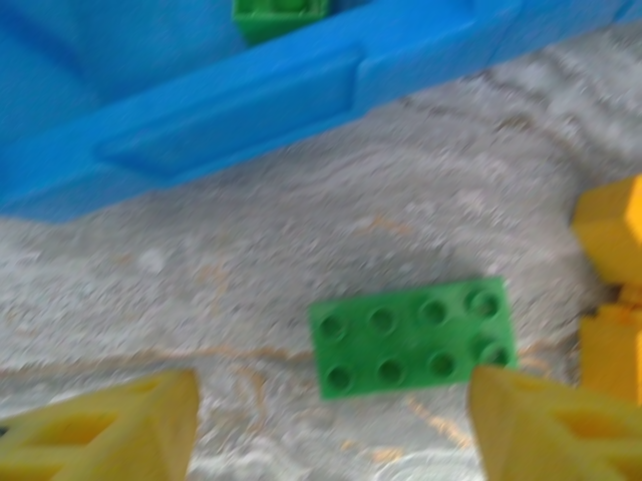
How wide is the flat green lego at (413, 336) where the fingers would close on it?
Approximately 32mm.

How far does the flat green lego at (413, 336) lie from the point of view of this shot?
It's roughly 124mm from the lens.

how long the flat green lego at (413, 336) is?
Estimated 63mm.

